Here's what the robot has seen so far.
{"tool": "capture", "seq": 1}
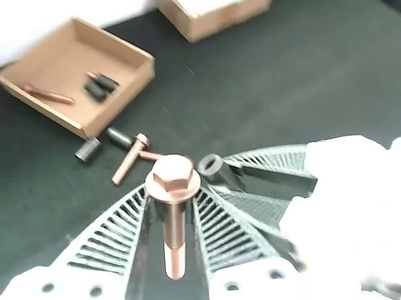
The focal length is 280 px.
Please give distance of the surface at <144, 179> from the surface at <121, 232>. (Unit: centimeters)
28.5
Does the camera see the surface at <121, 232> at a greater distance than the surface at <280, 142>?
no
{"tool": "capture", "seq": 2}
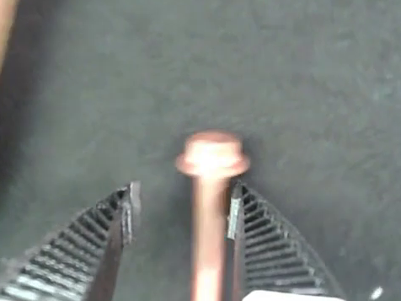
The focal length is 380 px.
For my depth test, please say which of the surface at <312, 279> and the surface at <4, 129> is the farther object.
surface at <4, 129>
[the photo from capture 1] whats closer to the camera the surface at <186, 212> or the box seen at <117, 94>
surface at <186, 212>
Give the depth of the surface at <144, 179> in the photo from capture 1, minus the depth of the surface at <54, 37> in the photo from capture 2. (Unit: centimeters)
23.7
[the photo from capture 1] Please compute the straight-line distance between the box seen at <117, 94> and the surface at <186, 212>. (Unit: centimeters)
31.6
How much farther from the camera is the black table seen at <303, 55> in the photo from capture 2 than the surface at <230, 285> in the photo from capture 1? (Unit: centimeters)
5.7
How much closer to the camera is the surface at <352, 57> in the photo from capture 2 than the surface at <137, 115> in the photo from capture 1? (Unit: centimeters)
29.4
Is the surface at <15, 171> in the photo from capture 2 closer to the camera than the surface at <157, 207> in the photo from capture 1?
no
